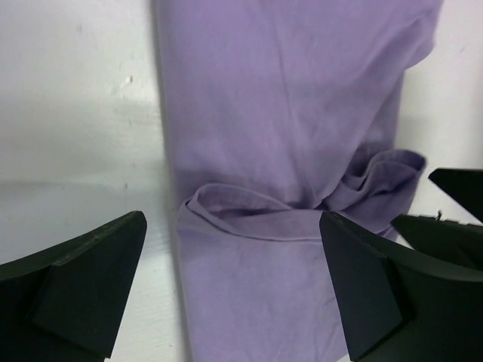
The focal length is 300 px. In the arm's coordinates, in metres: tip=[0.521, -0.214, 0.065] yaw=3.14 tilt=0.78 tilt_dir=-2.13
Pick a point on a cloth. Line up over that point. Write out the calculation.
Cloth: pixel (282, 90)
Going straight down, the gripper lands at: (198, 193)
Offset right in the image ≈ 0.069 m
Offset up in the image ≈ 0.066 m
Image right, in the arm's axes = (cos(yaw), sin(yaw)) = (cos(3.14), sin(3.14)) = (-1.000, 0.002)
Image up, in the arm's axes = (-sin(yaw), cos(yaw)) = (-0.002, -1.000)
Move = offset right · image right + offset up · image up = 0.069 · (-1.000, 0.002) + 0.066 · (-0.002, -1.000) = (-0.069, -0.066) m
Goal = tip + move = (0.521, -0.214) + (-0.069, -0.066) = (0.452, -0.280) m
Length of the move = √((-0.069)² + (-0.066)²) = 0.095 m
Lined up before moving (within 0.02 m)? 0.095 ≥ 0.02, so no
